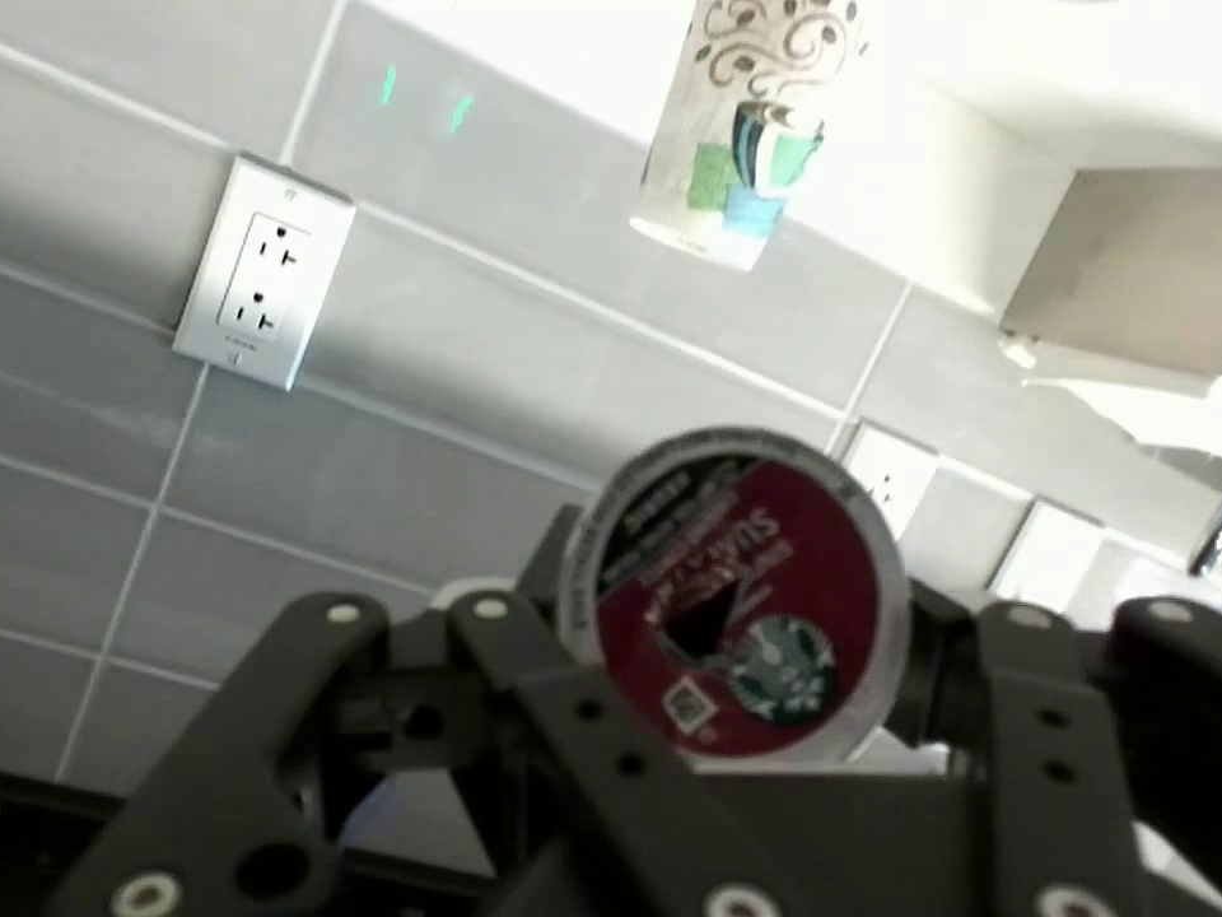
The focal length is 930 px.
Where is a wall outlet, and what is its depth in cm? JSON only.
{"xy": [279, 231], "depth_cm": 52.3}
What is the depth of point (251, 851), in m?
0.082
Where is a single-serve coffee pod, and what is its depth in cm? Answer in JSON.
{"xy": [732, 581], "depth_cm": 14.2}
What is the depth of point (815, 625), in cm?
13.4
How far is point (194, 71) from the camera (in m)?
0.497
